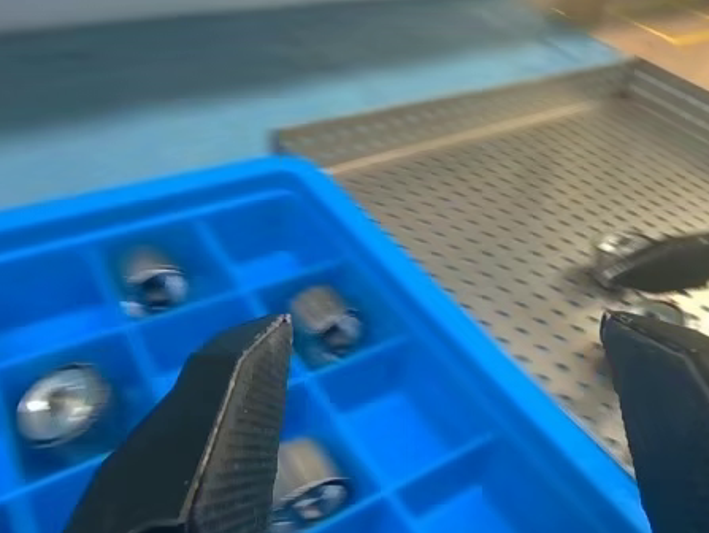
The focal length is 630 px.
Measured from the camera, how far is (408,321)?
265 millimetres

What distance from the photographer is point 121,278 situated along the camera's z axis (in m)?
0.290

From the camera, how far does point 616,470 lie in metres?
0.200

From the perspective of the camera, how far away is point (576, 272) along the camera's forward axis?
385 mm

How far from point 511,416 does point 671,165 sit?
37.9 centimetres

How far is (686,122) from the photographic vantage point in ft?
1.859

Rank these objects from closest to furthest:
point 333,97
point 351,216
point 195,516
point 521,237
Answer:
point 195,516 → point 351,216 → point 521,237 → point 333,97

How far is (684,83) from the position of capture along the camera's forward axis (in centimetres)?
56.0

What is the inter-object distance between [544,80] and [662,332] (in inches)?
19.02

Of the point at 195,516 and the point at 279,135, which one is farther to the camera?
the point at 279,135

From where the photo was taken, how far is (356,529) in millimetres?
207

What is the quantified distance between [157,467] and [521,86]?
50.5 centimetres

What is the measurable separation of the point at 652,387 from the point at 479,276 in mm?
293

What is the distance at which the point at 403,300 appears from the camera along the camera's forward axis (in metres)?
0.266

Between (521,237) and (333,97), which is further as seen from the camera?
(333,97)

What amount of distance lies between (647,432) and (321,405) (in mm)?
163

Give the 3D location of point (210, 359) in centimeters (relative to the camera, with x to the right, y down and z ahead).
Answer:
(-1.9, 1.2, 8.2)

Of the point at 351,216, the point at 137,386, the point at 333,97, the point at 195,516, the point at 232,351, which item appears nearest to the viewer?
the point at 195,516

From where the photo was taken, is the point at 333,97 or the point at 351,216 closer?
the point at 351,216

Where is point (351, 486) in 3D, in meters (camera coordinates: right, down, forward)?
(-0.001, 0.078, 0.218)

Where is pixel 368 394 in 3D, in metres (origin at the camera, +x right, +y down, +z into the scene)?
(0.006, 0.055, 0.268)

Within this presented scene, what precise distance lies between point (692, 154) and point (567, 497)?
0.429 metres

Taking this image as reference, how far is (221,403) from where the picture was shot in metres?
0.073
